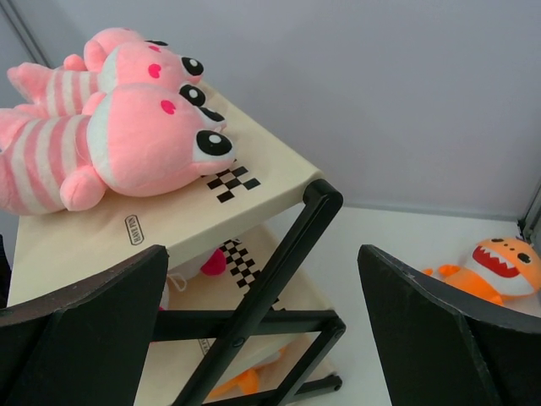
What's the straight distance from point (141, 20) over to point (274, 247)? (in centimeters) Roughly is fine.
59 cm
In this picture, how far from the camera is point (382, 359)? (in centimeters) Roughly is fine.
12 cm
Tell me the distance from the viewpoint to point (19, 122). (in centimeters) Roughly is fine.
27 cm
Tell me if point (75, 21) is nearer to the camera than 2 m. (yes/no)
Yes
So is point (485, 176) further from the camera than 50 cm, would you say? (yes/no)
Yes
